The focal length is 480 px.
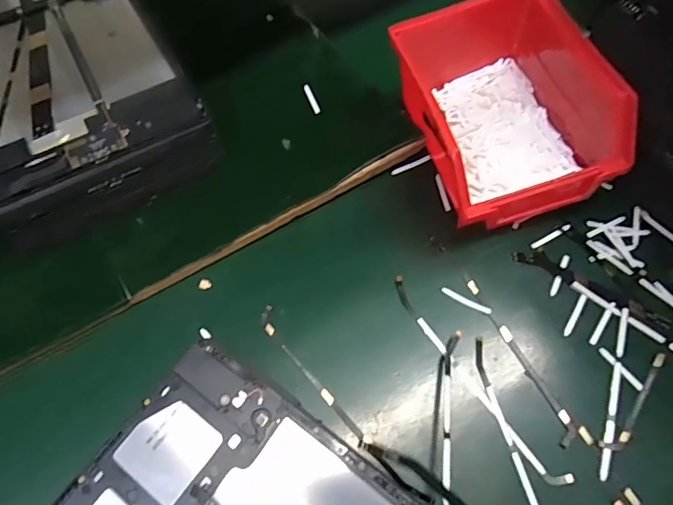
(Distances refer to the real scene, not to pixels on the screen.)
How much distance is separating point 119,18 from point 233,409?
1.041 feet

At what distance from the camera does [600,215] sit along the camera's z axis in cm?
37.4

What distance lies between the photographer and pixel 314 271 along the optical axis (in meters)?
0.315

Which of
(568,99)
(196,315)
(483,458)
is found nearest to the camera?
(483,458)

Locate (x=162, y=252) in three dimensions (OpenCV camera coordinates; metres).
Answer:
(-0.117, 0.000, 0.311)

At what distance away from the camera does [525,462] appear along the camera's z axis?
272 mm

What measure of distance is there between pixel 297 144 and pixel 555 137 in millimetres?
181

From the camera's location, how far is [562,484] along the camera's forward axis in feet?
0.876

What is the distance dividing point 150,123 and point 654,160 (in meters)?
0.323

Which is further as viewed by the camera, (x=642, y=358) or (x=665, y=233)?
(x=665, y=233)

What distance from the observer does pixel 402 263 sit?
1.051ft

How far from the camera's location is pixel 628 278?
0.326 meters

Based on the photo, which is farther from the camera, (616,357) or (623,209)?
(623,209)

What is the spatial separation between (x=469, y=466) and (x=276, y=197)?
202 mm

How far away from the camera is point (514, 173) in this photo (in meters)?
0.340

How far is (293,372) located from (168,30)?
1.056ft

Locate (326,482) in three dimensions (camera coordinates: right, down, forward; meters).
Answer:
(-0.006, 0.113, 0.238)

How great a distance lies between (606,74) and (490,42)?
106mm

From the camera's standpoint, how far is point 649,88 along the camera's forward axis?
306 mm

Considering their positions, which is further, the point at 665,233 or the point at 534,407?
the point at 665,233

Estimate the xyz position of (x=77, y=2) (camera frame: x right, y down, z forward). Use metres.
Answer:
(-0.212, -0.205, 0.372)

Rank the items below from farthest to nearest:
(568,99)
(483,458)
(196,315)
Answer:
1. (568,99)
2. (196,315)
3. (483,458)

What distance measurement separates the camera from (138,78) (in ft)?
1.092
